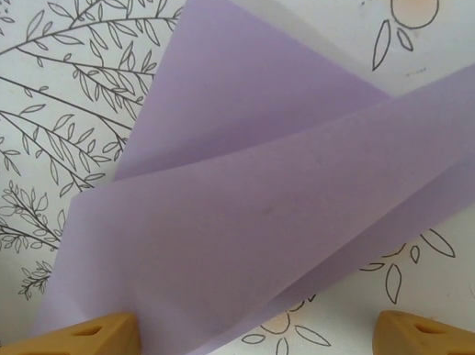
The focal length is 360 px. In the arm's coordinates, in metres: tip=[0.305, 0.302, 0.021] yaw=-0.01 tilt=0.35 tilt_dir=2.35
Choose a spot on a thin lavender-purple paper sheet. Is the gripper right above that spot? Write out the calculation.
Thin lavender-purple paper sheet: pixel (271, 171)
Where the gripper would land: (263, 317)
Gap right in the picture ≈ 0.004 m
Gap up in the picture ≈ 0.041 m
Picture right, in the arm's axes = (cos(yaw), sin(yaw)) = (cos(-0.01), sin(-0.01)) = (1.000, -0.010)
Picture up, in the arm's axes = (-sin(yaw), cos(yaw)) = (0.010, 1.000)
Move = gap right × picture right + gap up × picture up = 0.004 × (1.000, -0.010) + 0.041 × (0.010, 1.000) = (0.004, 0.041) m
New position = tip + move = (0.305, 0.302) + (0.004, 0.041) = (0.309, 0.343) m
Length of the move = √(0.004² + 0.041²) = 0.041 m
Lined up (within 0.02 m)? 0.041 ≥ 0.02, so no
